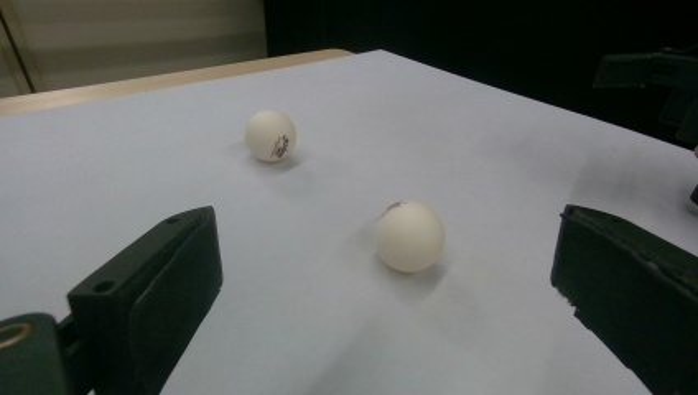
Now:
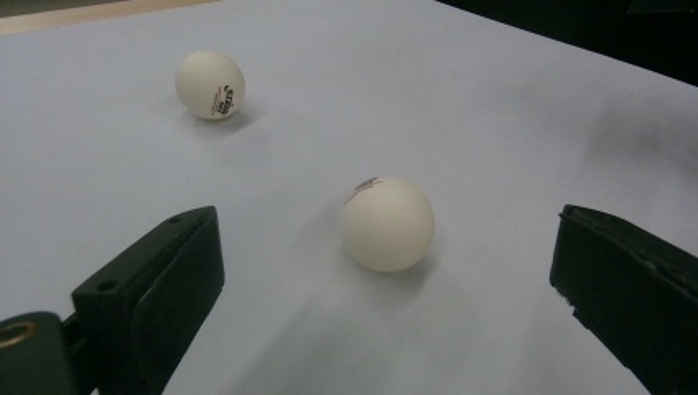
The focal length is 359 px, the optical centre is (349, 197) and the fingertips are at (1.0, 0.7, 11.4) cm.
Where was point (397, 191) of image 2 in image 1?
[418, 210]
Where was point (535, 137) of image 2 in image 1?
[530, 180]
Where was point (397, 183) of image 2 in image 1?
[417, 205]
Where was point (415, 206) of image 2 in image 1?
[431, 220]
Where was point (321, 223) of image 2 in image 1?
[357, 238]
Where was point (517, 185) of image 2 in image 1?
[515, 214]
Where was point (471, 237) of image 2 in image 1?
[476, 252]
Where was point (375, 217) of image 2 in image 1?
[402, 227]
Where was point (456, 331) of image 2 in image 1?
[464, 319]
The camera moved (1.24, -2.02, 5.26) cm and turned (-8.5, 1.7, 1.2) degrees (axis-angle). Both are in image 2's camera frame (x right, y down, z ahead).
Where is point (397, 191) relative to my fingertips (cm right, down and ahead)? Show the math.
In image 1: (418, 210)
Lens distortion: small
Without the rotation = (418, 210) rotated by (8.5, -1.7, -1.2) degrees = (407, 155)
Parallax in y = 155 - 191 = -36 px
Pixels from centre = 155 - 197 = -42 px
Depth = (focal length · move down - pixels from centre · move ahead) / parallax = (359 · (-2.02) - (-42) · 5.26) / (-36) = (-725.18 - (-220.92)) / (-36) = -504.26 / (-36) = 14.0 cm
Right of the camera = (x - centre x) · depth / focal length = (397 - 349) · 14.0 / 359 = 1.9 cm
Down from the camera = (y - centre y) · depth / focal length = (191 - 197) · 14.0 / 359 = -0.2 cm
Offset = (right, down, depth) - fingertips = (1.9, -0.2, 14.0) - (1.0, 0.7, 11.4) = (0.9, -0.9, 2.6) cm
Between the fingers? no
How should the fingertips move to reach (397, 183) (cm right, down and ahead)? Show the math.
In image 1: (417, 205)
Lens distortion: small
Without the rotation = (417, 205) rotated by (8.5, -1.7, -1.2) degrees = (406, 150)
Parallax in y = 150 - 183 = -33 px
Pixels from centre = 150 - 197 = -47 px
Depth = (focal length · move down - pixels from centre · move ahead) / parallax = (359 · (-2.02) - (-47) · 5.26) / (-33) = (-725.18 - (-247.22)) / (-33) = -477.96 / (-33) = 14.5 cm
Right of the camera = (x - centre x) · depth / focal length = (397 - 349) · 14.5 / 359 = 1.9 cm
Down from the camera = (y - centre y) · depth / focal length = (183 - 197) · 14.5 / 359 = -0.6 cm
Offset = (right, down, depth) - fingertips = (1.9, -0.6, 14.5) - (1.0, 0.7, 11.4) = (0.9, -1.3, 3.1) cm
Between the fingers? no
